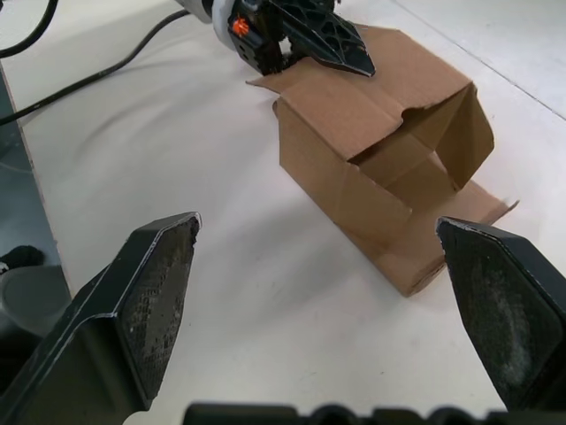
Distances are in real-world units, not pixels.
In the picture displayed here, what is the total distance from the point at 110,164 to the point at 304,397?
212mm

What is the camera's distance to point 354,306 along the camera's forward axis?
20.1 cm

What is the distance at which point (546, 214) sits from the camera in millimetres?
228

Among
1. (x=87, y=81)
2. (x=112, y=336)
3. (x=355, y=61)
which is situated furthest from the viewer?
(x=87, y=81)

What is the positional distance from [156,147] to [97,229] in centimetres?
7.6

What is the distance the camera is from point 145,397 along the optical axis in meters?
0.067

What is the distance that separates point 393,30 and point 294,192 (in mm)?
126

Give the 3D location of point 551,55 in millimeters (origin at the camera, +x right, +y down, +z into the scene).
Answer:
(252, -146, 322)

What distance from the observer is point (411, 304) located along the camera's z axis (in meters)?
0.200

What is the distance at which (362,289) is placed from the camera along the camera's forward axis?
8.12 inches

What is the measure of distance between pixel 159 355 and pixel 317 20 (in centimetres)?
20.0

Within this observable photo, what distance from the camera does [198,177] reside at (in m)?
0.251

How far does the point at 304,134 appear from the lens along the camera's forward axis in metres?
0.200

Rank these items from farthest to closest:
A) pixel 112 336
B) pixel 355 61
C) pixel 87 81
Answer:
pixel 87 81, pixel 355 61, pixel 112 336

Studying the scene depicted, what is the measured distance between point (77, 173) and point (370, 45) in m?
0.229

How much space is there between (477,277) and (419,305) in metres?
0.128

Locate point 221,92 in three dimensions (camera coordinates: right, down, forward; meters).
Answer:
(-0.053, -0.100, 0.292)

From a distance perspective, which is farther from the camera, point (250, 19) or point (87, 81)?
point (87, 81)

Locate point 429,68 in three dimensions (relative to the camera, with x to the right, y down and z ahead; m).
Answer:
(0.088, -0.086, 0.207)

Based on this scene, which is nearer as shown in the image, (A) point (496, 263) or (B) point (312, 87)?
(A) point (496, 263)

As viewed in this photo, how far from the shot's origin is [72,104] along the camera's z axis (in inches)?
11.53

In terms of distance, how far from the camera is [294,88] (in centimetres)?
20.4
